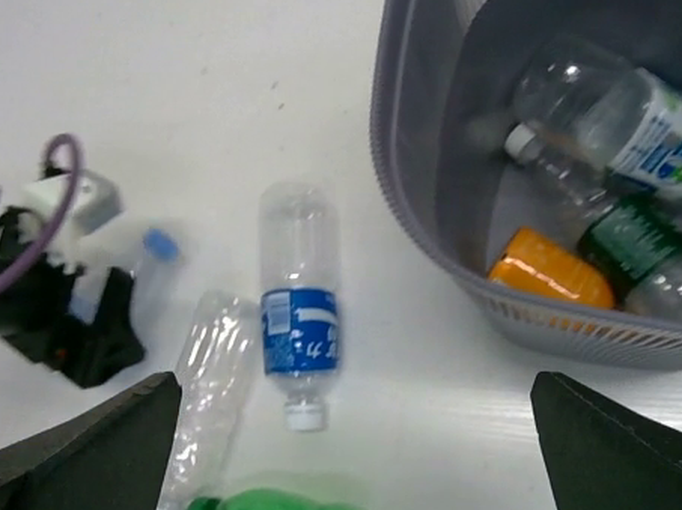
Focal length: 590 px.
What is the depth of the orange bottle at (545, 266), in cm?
43.2
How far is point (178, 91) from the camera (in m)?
0.646
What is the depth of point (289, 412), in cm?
49.4
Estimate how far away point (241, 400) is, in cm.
54.3
